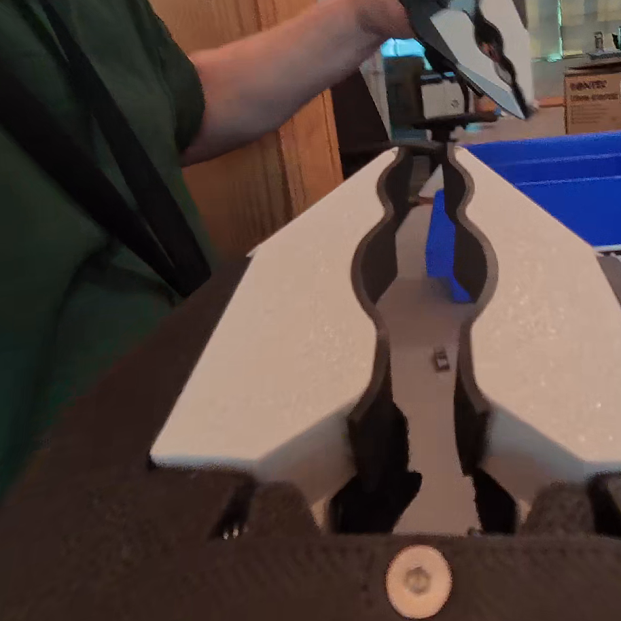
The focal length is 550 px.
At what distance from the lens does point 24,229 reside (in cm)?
23.4

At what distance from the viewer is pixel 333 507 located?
26.8 centimetres

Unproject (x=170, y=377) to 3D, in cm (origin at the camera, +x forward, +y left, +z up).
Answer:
(8.2, 1.7, -0.7)

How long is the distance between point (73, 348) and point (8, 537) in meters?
0.192

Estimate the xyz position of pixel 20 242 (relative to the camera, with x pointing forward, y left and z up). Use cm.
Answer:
(23.3, 10.4, 3.0)

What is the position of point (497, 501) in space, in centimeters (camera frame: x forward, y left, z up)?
(26.2, -9.0, -8.4)

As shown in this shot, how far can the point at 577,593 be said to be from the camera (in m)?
0.051

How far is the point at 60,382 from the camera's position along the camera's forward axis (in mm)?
247

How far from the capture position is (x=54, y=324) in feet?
0.797

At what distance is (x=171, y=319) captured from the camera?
89 millimetres

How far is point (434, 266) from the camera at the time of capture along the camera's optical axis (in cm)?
44.0

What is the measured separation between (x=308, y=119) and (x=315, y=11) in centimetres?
24.8

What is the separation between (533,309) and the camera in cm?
8.0

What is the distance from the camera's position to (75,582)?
0.065 metres
